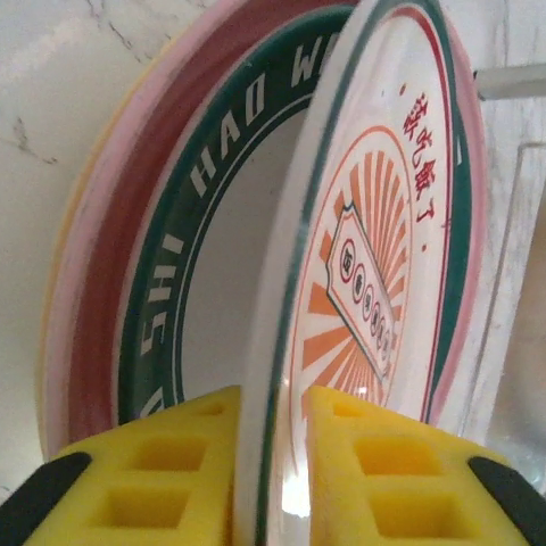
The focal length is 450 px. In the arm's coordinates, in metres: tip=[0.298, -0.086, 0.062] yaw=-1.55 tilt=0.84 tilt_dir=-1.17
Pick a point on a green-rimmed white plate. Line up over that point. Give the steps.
Green-rimmed white plate: at (168, 286)
Spot straight below the gripper: (170, 351)
Gap right in the picture ≈ 0.000 m
Gap up in the picture ≈ 0.019 m
Picture right, in the arm's axes = (cos(yaw), sin(yaw)) = (cos(-1.55), sin(-1.55)) = (0.021, -1.000)
Picture up, in the arm's axes = (-sin(yaw), cos(yaw)) = (1.000, 0.021)
Move = gap right * picture right + gap up * picture up = 0.000 * (0.021, -1.000) + 0.019 * (1.000, 0.021) = (0.019, 0.000) m
Goal = tip + move = (0.298, -0.086) + (0.019, 0.000) = (0.317, -0.086) m
Length of the move = sqrt(0.019^2 + 0.000^2) = 0.019 m
Lined up to begin with (within 0.02 m)? 0.019 < 0.02, so yes
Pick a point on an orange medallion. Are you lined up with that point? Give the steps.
Orange medallion: at (379, 274)
Spot straight below the gripper: (170, 351)
Gap right in the picture ≈ 0.068 m
Gap up in the picture ≈ 0.015 m
Picture right, in the arm's axes = (cos(yaw), sin(yaw)) = (cos(-1.55), sin(-1.55)) = (0.021, -1.000)
Picture up, in the arm's axes = (-sin(yaw), cos(yaw)) = (1.000, 0.021)
Move = gap right * picture right + gap up * picture up = 0.068 * (0.021, -1.000) + 0.015 * (1.000, 0.021) = (0.016, -0.068) m
Goal = tip + move = (0.298, -0.086) + (0.016, -0.068) = (0.314, -0.154) m
Length of the move = sqrt(0.016^2 + (-0.068)^2) = 0.070 m
Lined up (within 0.02 m)? 0.070 >= 0.02, so no
